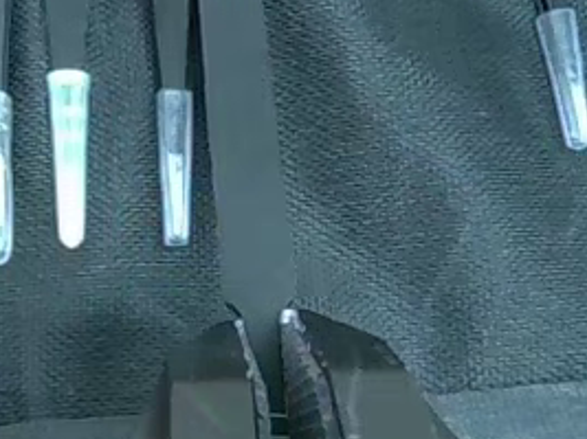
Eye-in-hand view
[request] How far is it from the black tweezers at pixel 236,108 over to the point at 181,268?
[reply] 1.0 inches.
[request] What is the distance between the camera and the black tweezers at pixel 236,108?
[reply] 5.2 inches.
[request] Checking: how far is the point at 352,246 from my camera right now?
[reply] 5.3 inches.
